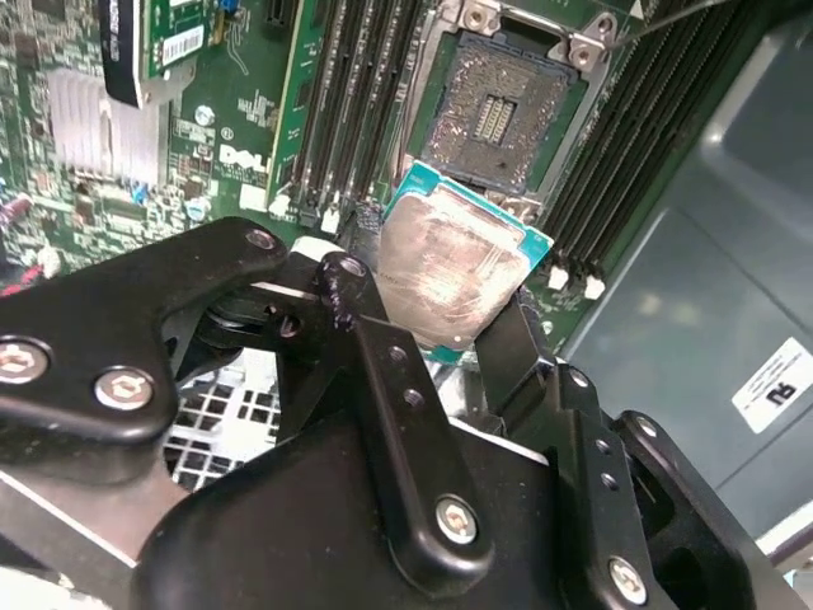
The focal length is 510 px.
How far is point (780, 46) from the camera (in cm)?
19.8
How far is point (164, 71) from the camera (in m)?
0.16
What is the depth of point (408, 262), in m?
0.14
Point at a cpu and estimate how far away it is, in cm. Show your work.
Pixel: (455, 268)
Endpoints: (381, 228), (506, 303)
Size in pixels = √((506 - 381)² + (303 - 228)²) = 146 px
Real size ≈ 4.2 cm
Depth = focal length × real size / size in pixels = 510 × 4.2 / 146 = 14.7 cm
